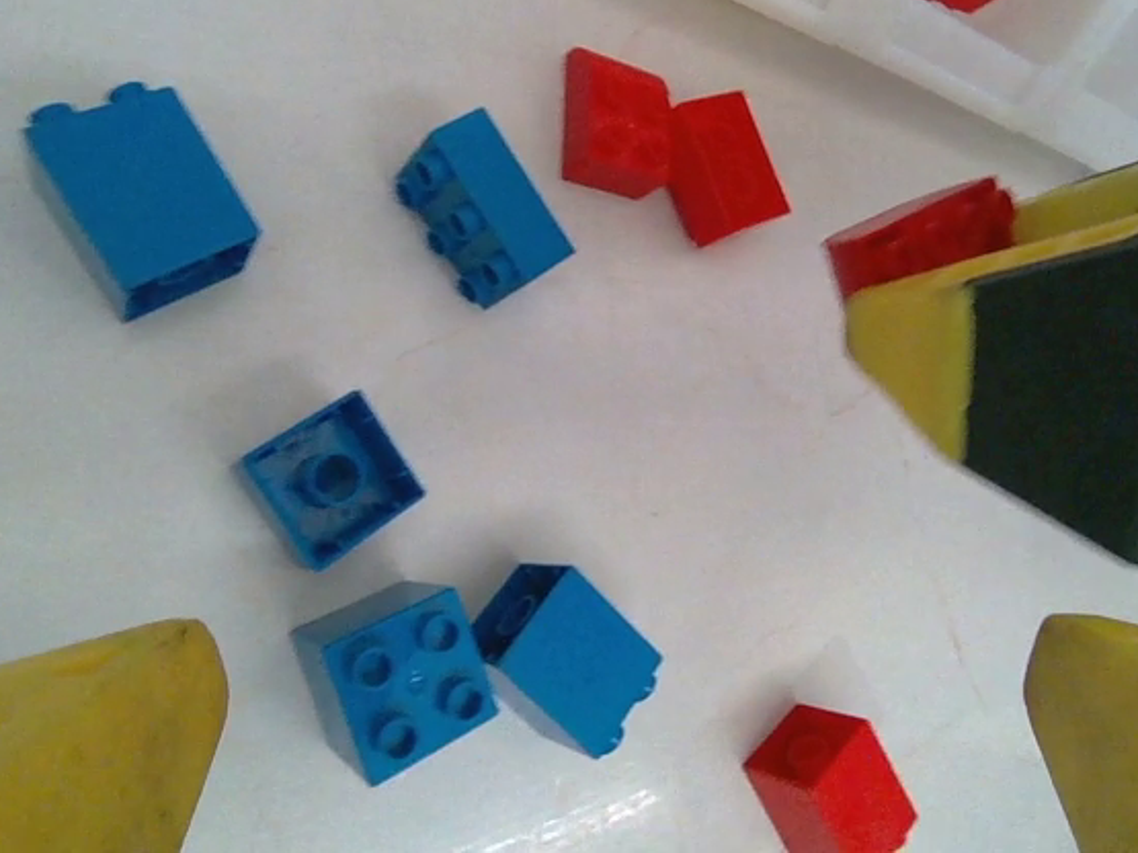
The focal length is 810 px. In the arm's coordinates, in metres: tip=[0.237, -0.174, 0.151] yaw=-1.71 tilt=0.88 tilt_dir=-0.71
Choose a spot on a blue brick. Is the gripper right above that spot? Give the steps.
Blue brick: pixel (138, 187)
Spot straight below the gripper: (376, 621)
Gap right in the picture ≈ -0.056 m
Gap up in the picture ≈ 0.091 m
Picture right, in the arm's axes = (cos(yaw), sin(yaw)) = (cos(-1.71), sin(-1.71)) = (-0.139, -0.990)
Picture up, in the arm's axes = (-sin(yaw), cos(yaw)) = (0.990, -0.139)
Move = gap right × picture right + gap up × picture up = -0.056 × (-0.139, -0.990) + 0.091 × (0.990, -0.139) = (0.098, 0.043) m
Goal = tip + move = (0.237, -0.174) + (0.098, 0.043) = (0.335, -0.131) m
Distance to move = √(0.098² + 0.043²) = 0.107 m
Lined up (within 0.02 m)? 0.107 ≥ 0.02, so no
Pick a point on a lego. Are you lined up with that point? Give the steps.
Lego: pixel (329, 482)
Spot straight below the gripper: (376, 621)
Gap right in the picture ≈ -0.009 m
Gap up in the picture ≈ 0.032 m
Picture right, in the arm's axes = (cos(yaw), sin(yaw)) = (cos(-1.71), sin(-1.71)) = (-0.139, -0.990)
Picture up, in the arm's axes = (-sin(yaw), cos(yaw)) = (0.990, -0.139)
Move = gap right × picture right + gap up × picture up = -0.009 × (-0.139, -0.990) + 0.032 × (0.990, -0.139) = (0.033, 0.004) m
Goal = tip + move = (0.237, -0.174) + (0.033, 0.004) = (0.270, -0.170) m
Distance to move = √(0.033² + 0.004²) = 0.033 m
Lined up (within 0.02 m)? 0.033 ≥ 0.02, so no
